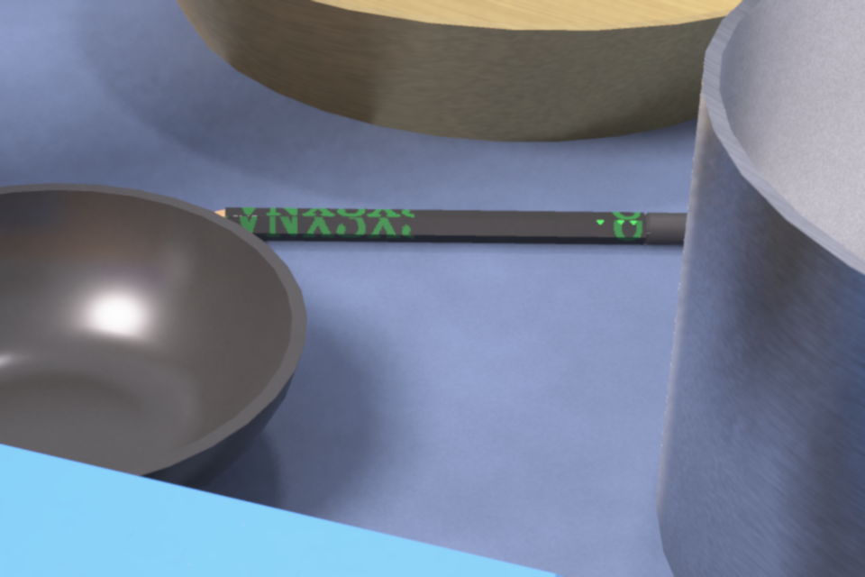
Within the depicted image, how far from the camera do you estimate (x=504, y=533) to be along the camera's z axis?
0.369m

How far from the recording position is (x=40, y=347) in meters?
0.404

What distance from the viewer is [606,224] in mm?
456

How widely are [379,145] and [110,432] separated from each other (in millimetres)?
142

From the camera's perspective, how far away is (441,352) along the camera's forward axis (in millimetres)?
419

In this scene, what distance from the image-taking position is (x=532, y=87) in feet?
1.573

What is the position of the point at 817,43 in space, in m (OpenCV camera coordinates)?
(0.080, -0.051, 0.383)

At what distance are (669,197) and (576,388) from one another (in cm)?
8.9

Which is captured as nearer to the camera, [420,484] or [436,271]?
[420,484]

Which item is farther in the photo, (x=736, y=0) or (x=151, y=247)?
(x=736, y=0)

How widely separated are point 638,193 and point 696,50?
4.0 centimetres

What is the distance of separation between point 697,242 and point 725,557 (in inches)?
2.25

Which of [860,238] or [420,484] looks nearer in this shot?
[420,484]

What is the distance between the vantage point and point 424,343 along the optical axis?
42.2 cm

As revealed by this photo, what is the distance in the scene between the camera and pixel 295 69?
0.500m

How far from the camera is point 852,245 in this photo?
423 millimetres

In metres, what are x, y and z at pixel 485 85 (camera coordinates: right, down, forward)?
(0.014, -0.052, 0.479)

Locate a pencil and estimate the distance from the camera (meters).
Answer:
(460, 225), 0.453 meters
